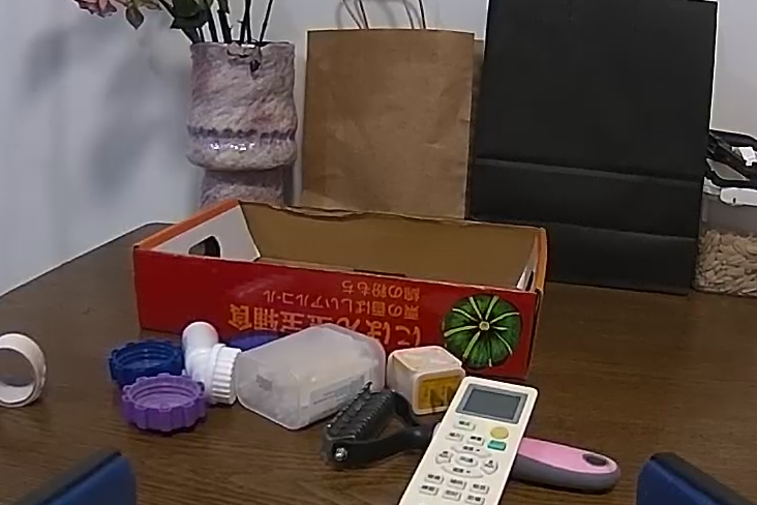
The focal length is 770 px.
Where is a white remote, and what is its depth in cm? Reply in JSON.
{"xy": [468, 467], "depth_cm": 39.9}
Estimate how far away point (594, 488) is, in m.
0.420
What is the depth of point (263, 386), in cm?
48.9
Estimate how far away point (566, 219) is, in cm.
82.3
